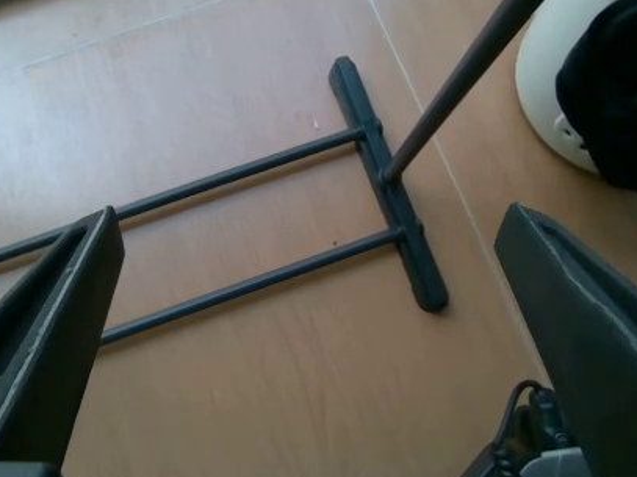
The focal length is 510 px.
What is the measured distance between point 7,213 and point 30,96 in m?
0.20

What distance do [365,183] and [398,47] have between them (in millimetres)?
237

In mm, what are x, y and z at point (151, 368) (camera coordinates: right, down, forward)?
(-238, 184, 706)

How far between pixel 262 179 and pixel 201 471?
426mm

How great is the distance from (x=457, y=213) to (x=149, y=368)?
1.654 feet

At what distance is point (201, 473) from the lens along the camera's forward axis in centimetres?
67.9

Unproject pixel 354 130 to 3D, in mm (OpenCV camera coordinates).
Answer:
(53, -163, 781)

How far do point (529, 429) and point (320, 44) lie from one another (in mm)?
625

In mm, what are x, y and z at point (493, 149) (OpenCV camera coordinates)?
(267, -137, 811)

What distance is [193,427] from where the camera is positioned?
692 mm

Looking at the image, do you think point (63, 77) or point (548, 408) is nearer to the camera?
point (548, 408)

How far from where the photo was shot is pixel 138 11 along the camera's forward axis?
825 mm

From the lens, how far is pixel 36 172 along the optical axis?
747mm

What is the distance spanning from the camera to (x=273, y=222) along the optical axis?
0.76 meters

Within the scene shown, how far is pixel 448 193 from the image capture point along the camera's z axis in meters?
0.79

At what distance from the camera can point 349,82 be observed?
2.598ft

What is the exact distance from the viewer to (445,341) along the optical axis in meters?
0.74

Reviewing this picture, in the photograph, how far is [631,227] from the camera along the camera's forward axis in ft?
2.60

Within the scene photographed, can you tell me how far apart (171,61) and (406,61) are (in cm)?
37.5

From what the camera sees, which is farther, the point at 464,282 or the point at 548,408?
the point at 464,282
